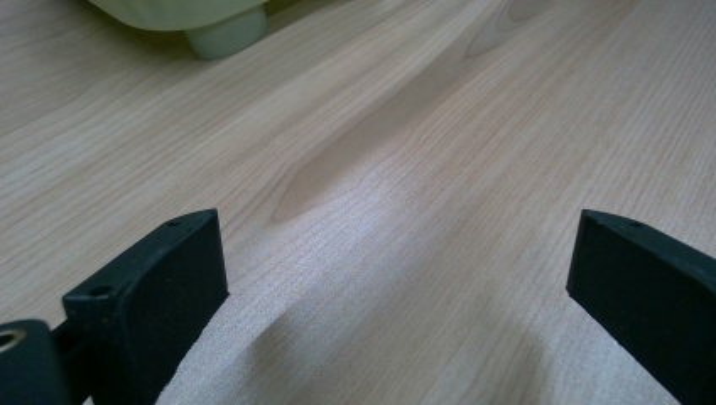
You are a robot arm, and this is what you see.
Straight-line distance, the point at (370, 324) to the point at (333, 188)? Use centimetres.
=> 6.8
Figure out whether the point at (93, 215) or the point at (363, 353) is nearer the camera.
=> point at (363, 353)
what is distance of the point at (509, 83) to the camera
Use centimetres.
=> 22.5
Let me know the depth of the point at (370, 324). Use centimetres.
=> 13.3
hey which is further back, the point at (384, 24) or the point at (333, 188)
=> point at (384, 24)
